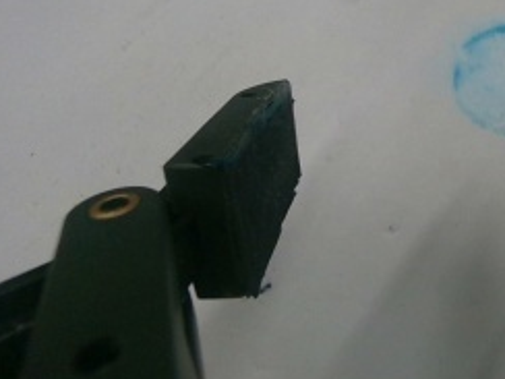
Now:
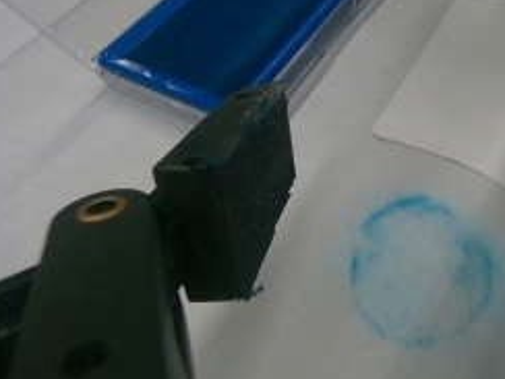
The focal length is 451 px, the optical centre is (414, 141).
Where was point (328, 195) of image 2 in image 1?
[431, 21]
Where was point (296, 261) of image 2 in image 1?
[403, 70]
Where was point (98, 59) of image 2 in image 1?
out of view
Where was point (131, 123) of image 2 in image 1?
out of view
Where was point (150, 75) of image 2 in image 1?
out of view
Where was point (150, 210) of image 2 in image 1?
on the gripper
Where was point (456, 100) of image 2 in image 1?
out of view
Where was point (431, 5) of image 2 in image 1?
out of view
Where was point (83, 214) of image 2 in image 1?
on the gripper
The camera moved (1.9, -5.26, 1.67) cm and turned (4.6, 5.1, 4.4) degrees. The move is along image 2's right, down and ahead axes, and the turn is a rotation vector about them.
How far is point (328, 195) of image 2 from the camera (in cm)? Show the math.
In image 1: (431, 21)
Lens distortion: small
With the camera's turn undone = (431, 21) rotated by (-4.6, -5.1, -4.4) degrees = (383, 59)
Parallax in y = 59 - 195 = -136 px
Pixels from centre = 59 - 141 = -82 px
Depth = (focal length · move down - pixels from centre · move ahead) / parallax = (451 · (-5.26) - (-82) · 1.67) / (-136) = (-2372.26 - (-136.94)) / (-136) = -2235.32 / (-136) = 16.4 cm
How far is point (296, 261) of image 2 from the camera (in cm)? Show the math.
In image 1: (403, 70)
Lens distortion: small
With the camera's turn undone = (403, 70) rotated by (-4.6, -5.1, -4.4) degrees = (359, 109)
Parallax in y = 109 - 261 = -152 px
Pixels from centre = 109 - 141 = -32 px
Depth = (focal length · move down - pixels from centre · move ahead) / parallax = (451 · (-5.26) - (-32) · 1.67) / (-152) = (-2372.26 - (-53.44)) / (-152) = -2318.82 / (-152) = 15.3 cm
